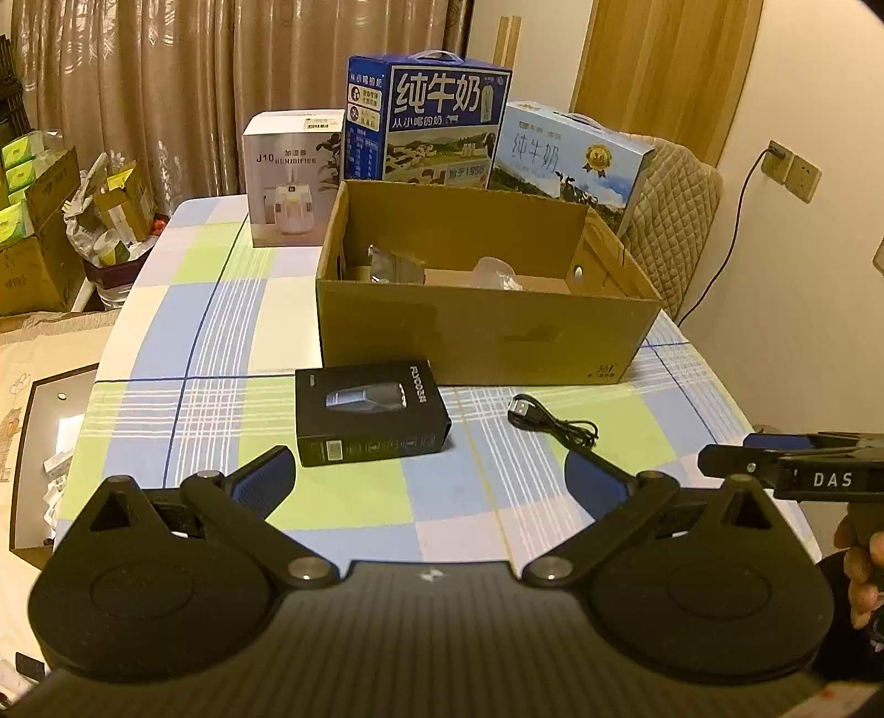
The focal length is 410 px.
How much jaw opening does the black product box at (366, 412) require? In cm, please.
8 centimeters, roughly.
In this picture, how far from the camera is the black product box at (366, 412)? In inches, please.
I'd say 13 inches.
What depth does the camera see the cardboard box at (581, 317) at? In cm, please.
Around 36 centimeters.
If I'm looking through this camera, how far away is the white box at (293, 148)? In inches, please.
About 18 inches from the camera.
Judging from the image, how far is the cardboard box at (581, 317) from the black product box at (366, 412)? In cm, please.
Estimated: 21 centimeters.
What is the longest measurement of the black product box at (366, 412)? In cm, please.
Probably 12 centimeters.
